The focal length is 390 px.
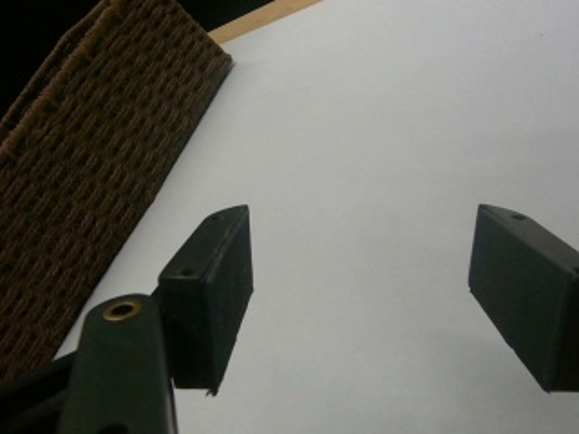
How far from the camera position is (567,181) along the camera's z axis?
15.0 centimetres

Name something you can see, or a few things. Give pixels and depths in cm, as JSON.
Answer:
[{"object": "basket", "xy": [60, 190], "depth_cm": 34.5}]

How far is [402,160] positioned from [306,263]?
3.07 inches

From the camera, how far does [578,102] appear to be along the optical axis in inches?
6.42

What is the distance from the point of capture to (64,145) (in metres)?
0.344

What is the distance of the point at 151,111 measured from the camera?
0.387 m

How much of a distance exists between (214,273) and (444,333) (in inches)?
4.49

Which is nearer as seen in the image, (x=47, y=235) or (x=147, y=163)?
(x=47, y=235)

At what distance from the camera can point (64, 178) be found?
0.347m

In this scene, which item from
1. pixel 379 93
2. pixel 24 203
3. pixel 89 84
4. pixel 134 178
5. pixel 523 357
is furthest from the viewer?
pixel 134 178

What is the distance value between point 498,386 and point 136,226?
33.8 centimetres

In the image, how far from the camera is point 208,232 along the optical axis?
91 mm

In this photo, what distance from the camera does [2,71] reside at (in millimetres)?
884

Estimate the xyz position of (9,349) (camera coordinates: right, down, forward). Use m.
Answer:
(-0.222, 0.106, 0.334)

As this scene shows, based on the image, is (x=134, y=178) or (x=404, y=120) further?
(x=134, y=178)

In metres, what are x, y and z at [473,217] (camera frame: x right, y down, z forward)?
(0.082, 0.000, 0.169)

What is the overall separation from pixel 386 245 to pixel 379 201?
2.8 cm

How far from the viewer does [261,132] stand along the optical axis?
32.8 cm
